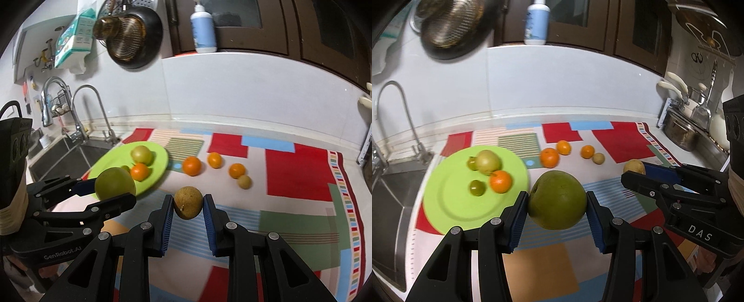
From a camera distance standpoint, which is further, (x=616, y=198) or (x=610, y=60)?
(x=610, y=60)

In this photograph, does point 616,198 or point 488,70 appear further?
point 488,70

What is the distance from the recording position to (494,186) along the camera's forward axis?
0.706 feet

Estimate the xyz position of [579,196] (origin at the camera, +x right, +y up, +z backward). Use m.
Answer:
(0.016, -0.029, -0.101)

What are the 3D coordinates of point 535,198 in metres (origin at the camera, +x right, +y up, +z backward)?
(-0.015, -0.029, -0.100)

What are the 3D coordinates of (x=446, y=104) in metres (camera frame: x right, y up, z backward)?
(-0.320, 0.156, -0.304)

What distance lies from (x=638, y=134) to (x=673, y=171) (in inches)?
16.07

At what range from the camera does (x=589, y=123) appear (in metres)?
0.453

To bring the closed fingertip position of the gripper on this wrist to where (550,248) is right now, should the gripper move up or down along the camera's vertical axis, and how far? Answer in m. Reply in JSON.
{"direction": "down", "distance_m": 0.094}

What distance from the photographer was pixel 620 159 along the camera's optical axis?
1.137 ft

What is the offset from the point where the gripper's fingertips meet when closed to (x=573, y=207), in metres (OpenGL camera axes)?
(0.012, 0.000, 0.035)

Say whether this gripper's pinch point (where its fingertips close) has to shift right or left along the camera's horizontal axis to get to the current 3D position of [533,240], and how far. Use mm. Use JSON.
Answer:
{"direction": "left", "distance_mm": 32}

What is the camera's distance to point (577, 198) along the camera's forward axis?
100mm

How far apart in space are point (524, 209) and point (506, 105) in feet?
1.157

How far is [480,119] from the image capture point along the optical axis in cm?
36.6

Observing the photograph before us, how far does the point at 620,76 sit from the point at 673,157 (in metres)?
0.339

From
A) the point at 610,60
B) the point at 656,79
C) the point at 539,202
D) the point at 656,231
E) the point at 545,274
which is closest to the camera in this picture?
the point at 656,231

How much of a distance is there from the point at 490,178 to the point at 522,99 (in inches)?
10.02

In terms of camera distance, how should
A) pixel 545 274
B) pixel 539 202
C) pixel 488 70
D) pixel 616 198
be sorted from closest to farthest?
pixel 539 202 → pixel 545 274 → pixel 616 198 → pixel 488 70

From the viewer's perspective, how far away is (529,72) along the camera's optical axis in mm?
329

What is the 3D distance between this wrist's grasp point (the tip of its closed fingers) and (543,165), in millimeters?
165

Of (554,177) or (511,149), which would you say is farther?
(511,149)

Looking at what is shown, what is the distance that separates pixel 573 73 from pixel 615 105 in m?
0.205

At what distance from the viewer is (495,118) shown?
377 millimetres

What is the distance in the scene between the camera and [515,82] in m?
0.338

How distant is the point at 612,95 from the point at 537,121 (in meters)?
0.276

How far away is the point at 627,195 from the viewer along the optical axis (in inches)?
10.18
